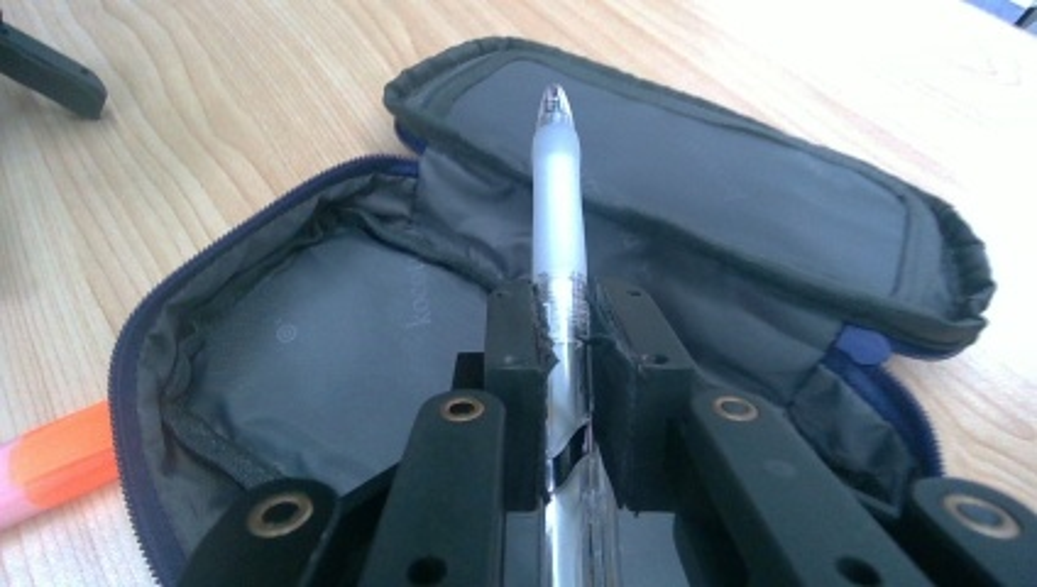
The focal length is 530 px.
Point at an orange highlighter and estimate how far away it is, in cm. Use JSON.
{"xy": [55, 468], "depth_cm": 15.3}
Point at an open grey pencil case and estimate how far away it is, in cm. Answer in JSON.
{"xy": [370, 355], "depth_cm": 17.5}
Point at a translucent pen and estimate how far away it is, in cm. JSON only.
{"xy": [558, 184], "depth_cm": 11.7}
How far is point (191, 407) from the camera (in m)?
0.160
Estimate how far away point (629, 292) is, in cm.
10.0
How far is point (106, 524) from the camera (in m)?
0.159
